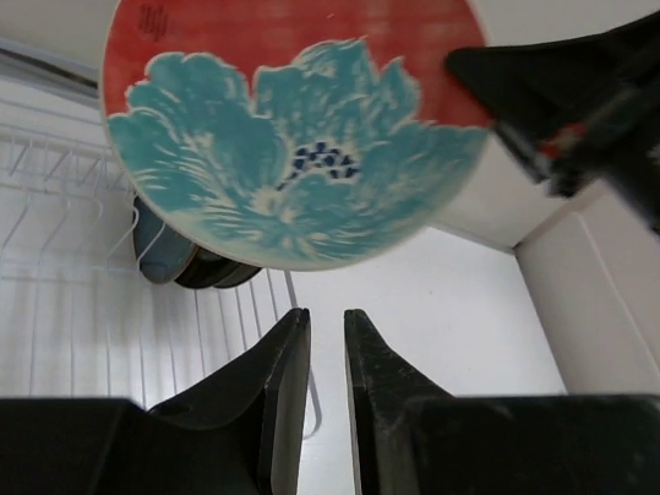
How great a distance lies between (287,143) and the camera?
0.27 m

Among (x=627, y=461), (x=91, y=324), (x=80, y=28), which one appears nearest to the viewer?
(x=627, y=461)

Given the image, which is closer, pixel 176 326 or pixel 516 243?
pixel 176 326

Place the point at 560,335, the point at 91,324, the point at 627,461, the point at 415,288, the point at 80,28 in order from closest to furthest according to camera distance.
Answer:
the point at 627,461 < the point at 91,324 < the point at 80,28 < the point at 415,288 < the point at 560,335

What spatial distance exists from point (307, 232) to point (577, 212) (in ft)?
3.00

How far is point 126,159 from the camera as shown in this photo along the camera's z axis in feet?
0.81

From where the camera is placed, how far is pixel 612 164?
224 mm

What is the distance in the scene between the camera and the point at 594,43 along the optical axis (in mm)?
229

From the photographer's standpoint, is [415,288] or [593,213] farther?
[593,213]

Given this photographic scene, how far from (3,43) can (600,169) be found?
667mm

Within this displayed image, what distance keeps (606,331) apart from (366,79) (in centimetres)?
81.2

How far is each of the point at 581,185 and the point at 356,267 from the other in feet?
1.61

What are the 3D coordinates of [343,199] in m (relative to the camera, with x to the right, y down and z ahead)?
(0.007, -0.026, 0.263)

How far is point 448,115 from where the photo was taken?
0.27 meters

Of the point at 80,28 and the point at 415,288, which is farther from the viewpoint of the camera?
the point at 415,288

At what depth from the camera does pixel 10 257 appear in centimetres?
46.6

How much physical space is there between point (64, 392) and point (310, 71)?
0.35 metres

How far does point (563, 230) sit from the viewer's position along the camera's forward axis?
3.296 ft

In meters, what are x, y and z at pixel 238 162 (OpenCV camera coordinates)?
(-0.051, -0.047, 0.268)

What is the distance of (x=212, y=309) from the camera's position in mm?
553

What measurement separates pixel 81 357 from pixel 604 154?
0.45 m

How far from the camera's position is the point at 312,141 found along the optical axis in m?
0.27

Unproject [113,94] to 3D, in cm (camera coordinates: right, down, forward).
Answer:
(-11.4, -8.0, 25.7)
